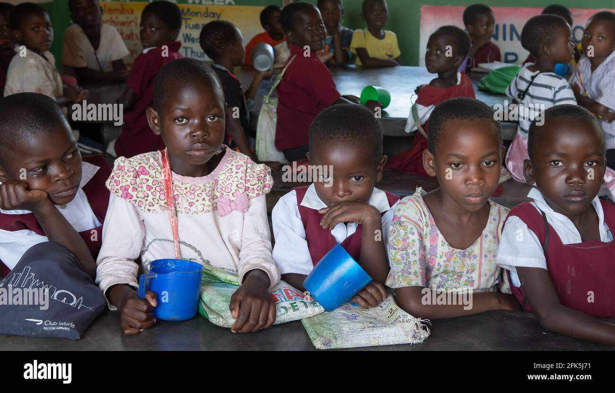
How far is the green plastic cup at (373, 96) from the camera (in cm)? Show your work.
Opposite edges: (360, 94), (390, 100)
True span ≈ 21.5 cm
Span in pixels = √((390 - 360)² + (100 - 94)²) = 31 px
Focal length ≈ 610 px
Distance = focal length · true span / span in pixels = 610 · 21.5 / 31 = 423.1 cm
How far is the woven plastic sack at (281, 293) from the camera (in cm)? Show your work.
Opposite edges: (201, 285), (325, 310)
True span ≈ 37.4 cm
Span in pixels = √((325 - 201)² + (310 - 285)²) = 126 px
Distance = focal length · true span / span in pixels = 610 · 37.4 / 126 = 181.1 cm
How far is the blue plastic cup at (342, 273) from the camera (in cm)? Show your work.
Opposite edges: (314, 300), (355, 261)
True span ≈ 16.2 cm
Span in pixels = √((355 - 314)² + (300 - 261)²) = 57 px
Distance = focal length · true span / span in pixels = 610 · 16.2 / 57 = 173.4 cm
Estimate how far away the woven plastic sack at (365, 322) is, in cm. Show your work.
Opposite edges: (305, 330), (428, 321)
True span ≈ 34.7 cm
Span in pixels = √((428 - 305)² + (330 - 321)²) = 123 px
Distance = focal length · true span / span in pixels = 610 · 34.7 / 123 = 172.1 cm
